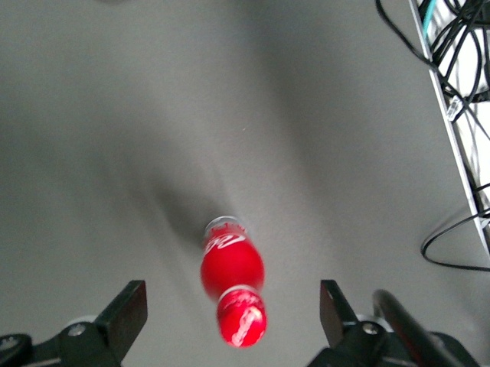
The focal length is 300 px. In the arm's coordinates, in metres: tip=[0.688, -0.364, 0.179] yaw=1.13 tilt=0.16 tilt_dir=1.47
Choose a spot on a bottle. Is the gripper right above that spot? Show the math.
Bottle: at (232, 267)
Spot straight below the gripper: (223, 253)
Gap right in the picture ≈ 0.005 m
Gap up in the picture ≈ -0.005 m
Picture right, in the arm's axes = (cos(yaw), sin(yaw)) = (cos(1.13), sin(1.13)) = (0.427, 0.904)
Picture up, in the arm's axes = (-sin(yaw), cos(yaw)) = (-0.904, 0.427)
Move = gap right · picture right + gap up · picture up = 0.005 · (0.427, 0.904) + (-0.005) · (-0.904, 0.427) = (0.007, 0.002) m
Goal = tip + move = (0.688, -0.364) + (0.007, 0.002) = (0.695, -0.362) m
Distance to move = √(0.007² + 0.002²) = 0.007 m
Lined up (within 0.02 m)? 0.007 < 0.02, so yes
